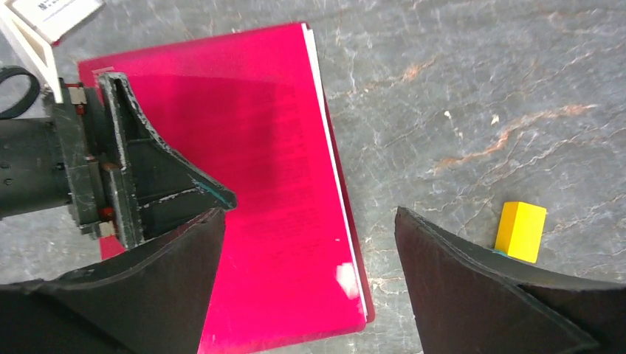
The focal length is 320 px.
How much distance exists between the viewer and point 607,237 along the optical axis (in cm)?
30.3

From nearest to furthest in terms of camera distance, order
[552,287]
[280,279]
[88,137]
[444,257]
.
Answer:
[552,287] → [444,257] → [88,137] → [280,279]

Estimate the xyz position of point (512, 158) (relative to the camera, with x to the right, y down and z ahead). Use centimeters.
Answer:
(20.0, -1.9, 31.4)

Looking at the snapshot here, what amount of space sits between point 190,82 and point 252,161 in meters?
0.107

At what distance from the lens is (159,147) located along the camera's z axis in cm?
19.5

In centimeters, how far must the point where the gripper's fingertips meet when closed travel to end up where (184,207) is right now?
10.8

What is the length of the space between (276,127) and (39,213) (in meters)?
0.262

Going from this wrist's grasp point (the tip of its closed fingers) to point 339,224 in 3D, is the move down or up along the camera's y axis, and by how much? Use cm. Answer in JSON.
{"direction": "down", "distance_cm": 2.8}

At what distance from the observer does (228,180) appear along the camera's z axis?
318mm

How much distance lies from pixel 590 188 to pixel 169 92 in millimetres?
432

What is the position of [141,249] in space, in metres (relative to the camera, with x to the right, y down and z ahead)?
(-0.051, 0.021, 0.095)

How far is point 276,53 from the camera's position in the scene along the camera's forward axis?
331 mm

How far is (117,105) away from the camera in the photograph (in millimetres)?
169

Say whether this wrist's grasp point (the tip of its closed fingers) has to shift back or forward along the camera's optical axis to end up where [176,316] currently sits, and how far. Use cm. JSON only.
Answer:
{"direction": "back", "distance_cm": 5.3}

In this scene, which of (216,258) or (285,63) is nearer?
(216,258)

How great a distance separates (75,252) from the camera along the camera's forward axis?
1.054ft

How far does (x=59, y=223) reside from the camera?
1.068 feet

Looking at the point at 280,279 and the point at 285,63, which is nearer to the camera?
the point at 280,279

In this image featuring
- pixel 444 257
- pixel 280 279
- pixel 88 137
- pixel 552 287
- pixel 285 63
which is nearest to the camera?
pixel 552 287

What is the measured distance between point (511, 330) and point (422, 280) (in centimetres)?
5.0

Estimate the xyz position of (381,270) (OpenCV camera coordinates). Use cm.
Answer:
(6.7, 8.9, 30.8)

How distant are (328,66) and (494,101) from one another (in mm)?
173

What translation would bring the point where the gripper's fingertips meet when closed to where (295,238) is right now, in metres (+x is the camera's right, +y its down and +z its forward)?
(-0.014, 0.041, 0.159)

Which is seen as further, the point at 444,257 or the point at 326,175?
the point at 326,175

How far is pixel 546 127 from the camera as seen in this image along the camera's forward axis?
1.038 feet

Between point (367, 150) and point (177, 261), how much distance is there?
249 millimetres

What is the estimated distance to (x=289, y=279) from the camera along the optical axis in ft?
1.000
